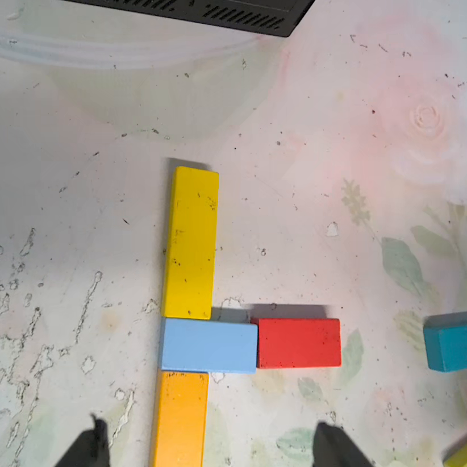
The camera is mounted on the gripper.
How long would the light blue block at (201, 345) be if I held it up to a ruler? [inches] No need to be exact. 2 inches
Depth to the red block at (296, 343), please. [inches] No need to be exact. 10 inches
